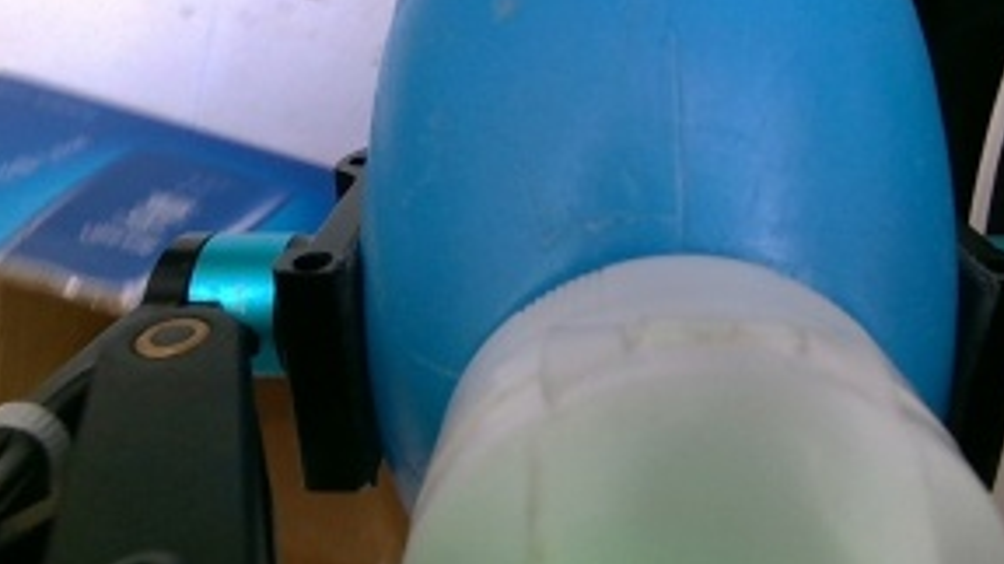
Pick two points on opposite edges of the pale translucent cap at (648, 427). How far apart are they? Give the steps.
Physical span ≈ 3.8 cm
Opposite edges: (446, 427), (939, 427)
Span in pixels = 939 − 446 = 493 px
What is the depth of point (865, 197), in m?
0.079
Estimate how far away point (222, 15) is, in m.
0.342
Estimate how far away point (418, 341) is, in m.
0.079
